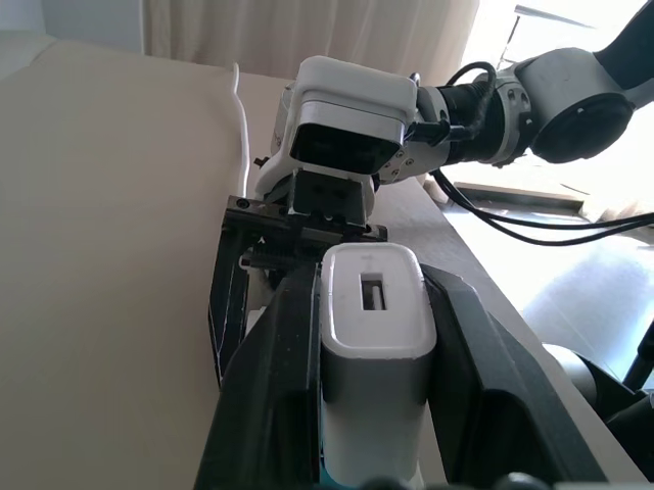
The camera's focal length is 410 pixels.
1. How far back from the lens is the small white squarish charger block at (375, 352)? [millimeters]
73 millimeters
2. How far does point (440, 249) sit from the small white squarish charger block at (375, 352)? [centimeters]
24.5 centimeters
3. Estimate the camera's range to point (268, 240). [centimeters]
18.9 centimeters
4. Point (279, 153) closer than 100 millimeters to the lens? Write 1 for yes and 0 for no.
0
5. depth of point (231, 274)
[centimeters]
17.1 centimeters
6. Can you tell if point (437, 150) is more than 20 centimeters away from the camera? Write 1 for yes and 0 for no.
1
